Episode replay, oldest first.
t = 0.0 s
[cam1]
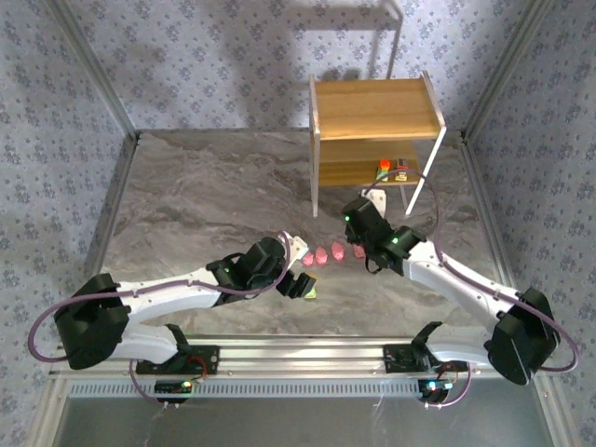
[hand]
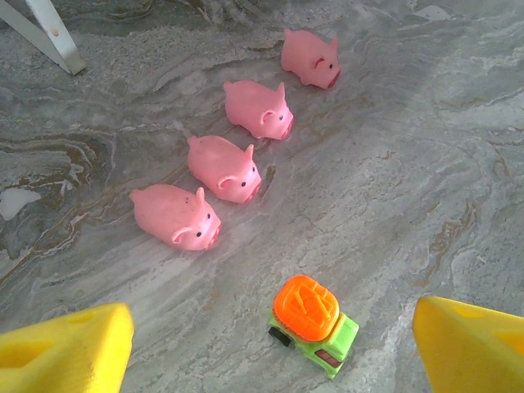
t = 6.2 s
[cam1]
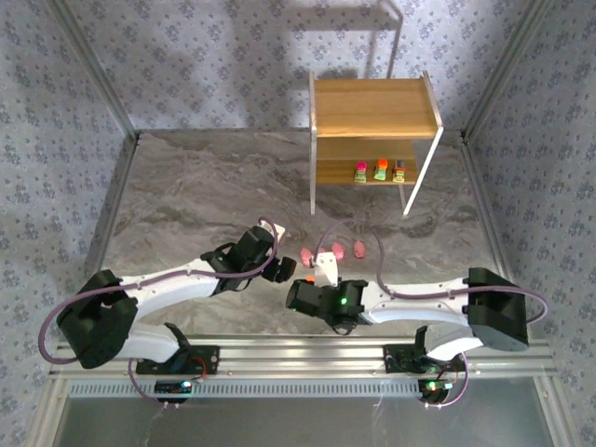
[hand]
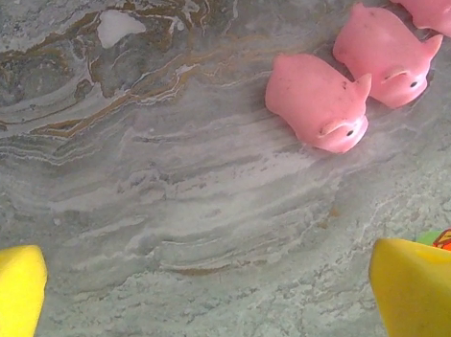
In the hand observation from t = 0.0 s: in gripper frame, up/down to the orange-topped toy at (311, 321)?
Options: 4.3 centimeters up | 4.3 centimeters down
4.3 centimeters down

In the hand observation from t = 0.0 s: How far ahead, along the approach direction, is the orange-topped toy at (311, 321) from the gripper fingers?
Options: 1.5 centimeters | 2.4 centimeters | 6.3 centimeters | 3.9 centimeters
3.9 centimeters

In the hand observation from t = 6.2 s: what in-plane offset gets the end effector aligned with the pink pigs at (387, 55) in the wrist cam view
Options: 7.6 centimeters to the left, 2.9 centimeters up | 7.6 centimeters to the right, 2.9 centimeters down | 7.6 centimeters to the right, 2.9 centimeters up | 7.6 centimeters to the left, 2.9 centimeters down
7.6 centimeters to the right, 2.9 centimeters up

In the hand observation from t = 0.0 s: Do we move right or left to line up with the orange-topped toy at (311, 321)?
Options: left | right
right

